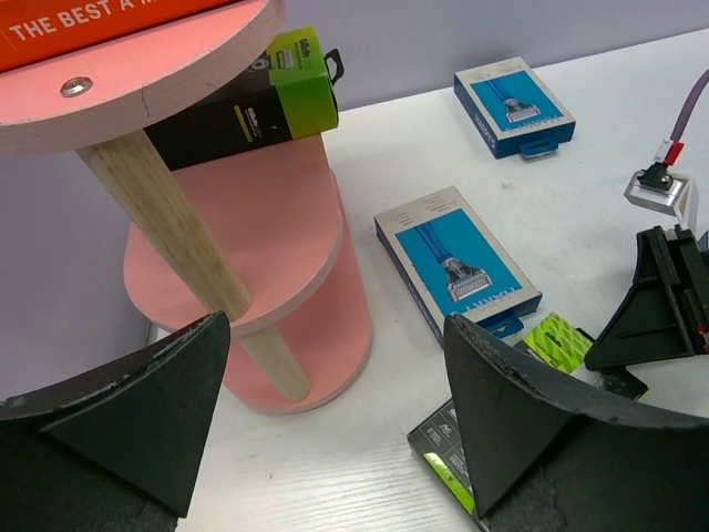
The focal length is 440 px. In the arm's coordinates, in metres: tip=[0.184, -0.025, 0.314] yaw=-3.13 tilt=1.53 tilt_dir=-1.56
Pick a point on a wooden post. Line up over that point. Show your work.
Wooden post: pixel (126, 163)
Where the gripper would land: (404, 492)
Gap right in the picture ≈ -0.090 m
Gap up in the picture ≈ 0.073 m
Picture right, in the arm's axes = (cos(yaw), sin(yaw)) = (cos(-3.13), sin(-3.13)) = (-1.000, -0.012)
Picture up, in the arm's axes = (-sin(yaw), cos(yaw)) = (0.012, -1.000)
Move = gap right × picture right + gap up × picture up = -0.090 × (-1.000, -0.012) + 0.073 × (0.012, -1.000) = (0.091, -0.072) m
Target = tip + move = (0.184, -0.025) + (0.091, -0.072) = (0.275, -0.097) m
Distance to move = √(0.091² + (-0.072)²) = 0.116 m
Lined up already (within 0.02 m)? 0.116 ≥ 0.02, so no
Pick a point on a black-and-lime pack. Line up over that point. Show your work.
Black-and-lime pack: pixel (279, 100)
Where the gripper would land: (404, 492)
Gap right in the picture ≈ -0.072 m
Gap up in the picture ≈ 0.264 m
Picture right, in the arm's axes = (cos(yaw), sin(yaw)) = (cos(-3.13), sin(-3.13)) = (-1.000, -0.012)
Picture up, in the arm's axes = (-sin(yaw), cos(yaw)) = (0.012, -1.000)
Move = gap right × picture right + gap up × picture up = -0.072 × (-1.000, -0.012) + 0.264 × (0.012, -1.000) = (0.075, -0.263) m
Target = tip + move = (0.184, -0.025) + (0.075, -0.263) = (0.259, -0.288) m
Distance to move = √(0.075² + (-0.263)²) = 0.273 m
Lined up already (within 0.02 m)? 0.273 ≥ 0.02, so no
